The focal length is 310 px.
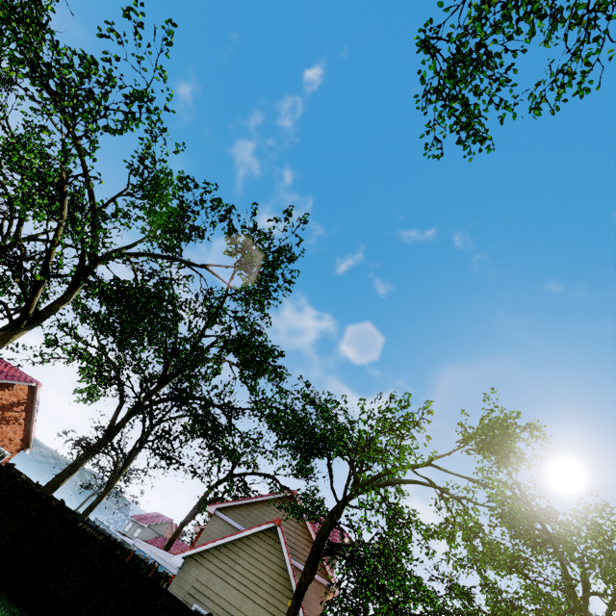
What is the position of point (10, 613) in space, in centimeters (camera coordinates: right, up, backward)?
(-870, -893, -900)

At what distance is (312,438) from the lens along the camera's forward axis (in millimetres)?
14930

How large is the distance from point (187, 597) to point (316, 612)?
799cm

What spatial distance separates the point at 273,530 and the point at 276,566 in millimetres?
1367

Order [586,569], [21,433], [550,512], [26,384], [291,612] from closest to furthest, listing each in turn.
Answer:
[586,569] → [291,612] → [550,512] → [26,384] → [21,433]

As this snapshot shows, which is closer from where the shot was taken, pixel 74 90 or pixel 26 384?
pixel 74 90

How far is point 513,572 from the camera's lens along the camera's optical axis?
11891 mm

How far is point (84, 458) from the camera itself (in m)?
24.0

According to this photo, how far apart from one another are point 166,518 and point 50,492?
5253cm

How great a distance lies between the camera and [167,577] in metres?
45.4

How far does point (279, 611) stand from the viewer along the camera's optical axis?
13.1 m

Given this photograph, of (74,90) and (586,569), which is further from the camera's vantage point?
(586,569)

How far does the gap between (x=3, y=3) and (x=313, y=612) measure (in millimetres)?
25327

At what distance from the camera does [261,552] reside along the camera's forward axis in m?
14.5

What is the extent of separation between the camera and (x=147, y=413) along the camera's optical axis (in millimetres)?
17250

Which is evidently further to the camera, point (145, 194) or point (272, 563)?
point (272, 563)

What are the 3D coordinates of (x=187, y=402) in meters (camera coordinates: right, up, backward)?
(-8.60, -6.75, -21.92)

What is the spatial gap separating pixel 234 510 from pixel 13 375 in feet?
61.0

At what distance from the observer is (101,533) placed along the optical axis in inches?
650

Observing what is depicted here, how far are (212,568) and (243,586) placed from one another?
5.19ft

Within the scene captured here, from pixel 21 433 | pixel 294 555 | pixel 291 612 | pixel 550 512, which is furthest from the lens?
pixel 21 433

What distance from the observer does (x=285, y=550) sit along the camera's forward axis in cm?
1442

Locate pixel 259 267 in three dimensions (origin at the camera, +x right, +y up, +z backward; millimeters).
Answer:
(-2310, 1944, -14641)
